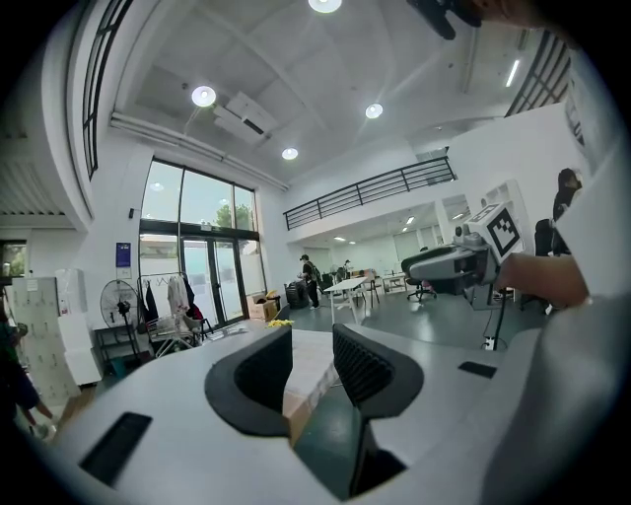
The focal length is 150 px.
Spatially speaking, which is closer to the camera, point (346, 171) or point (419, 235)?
point (346, 171)

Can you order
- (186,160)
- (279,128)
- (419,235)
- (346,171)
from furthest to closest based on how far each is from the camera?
(419,235) → (346,171) → (279,128) → (186,160)

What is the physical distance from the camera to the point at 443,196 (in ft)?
11.232

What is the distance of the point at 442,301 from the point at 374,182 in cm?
394.0

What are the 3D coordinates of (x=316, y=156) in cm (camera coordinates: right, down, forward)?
(20.9, -377.4, 520.9)

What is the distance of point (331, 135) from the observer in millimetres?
4320

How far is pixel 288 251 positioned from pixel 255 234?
57.94 inches

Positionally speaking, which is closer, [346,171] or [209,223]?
[209,223]

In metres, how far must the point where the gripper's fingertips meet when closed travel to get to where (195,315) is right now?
3.611

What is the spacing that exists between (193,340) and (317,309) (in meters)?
3.167

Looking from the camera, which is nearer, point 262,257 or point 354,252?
point 262,257

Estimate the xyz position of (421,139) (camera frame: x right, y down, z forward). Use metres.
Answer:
(4.222, -4.370, 4.115)

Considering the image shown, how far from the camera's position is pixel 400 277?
419.1 cm

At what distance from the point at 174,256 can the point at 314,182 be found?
517.6 cm

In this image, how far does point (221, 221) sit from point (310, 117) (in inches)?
163.37

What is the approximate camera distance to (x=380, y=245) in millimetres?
7564

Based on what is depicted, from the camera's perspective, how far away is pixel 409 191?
3.931 meters

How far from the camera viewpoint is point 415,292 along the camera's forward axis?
3189mm

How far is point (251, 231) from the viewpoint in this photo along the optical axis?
4.912 metres

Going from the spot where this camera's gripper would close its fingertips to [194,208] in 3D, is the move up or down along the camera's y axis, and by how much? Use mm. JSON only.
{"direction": "up", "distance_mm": 1248}

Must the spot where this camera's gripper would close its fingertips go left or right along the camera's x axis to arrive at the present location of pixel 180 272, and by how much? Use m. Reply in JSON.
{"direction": "left", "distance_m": 2.991}

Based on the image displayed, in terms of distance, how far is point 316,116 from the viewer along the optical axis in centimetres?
357.4

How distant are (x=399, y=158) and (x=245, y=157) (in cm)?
524.8

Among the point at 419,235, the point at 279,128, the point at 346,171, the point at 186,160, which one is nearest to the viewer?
the point at 186,160

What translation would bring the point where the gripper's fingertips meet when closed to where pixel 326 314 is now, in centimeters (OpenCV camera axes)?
(37.5, 149.4, 347.7)

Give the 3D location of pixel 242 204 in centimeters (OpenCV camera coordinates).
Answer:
(-244.5, -170.2, 483.0)

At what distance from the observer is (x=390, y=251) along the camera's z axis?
7290 millimetres
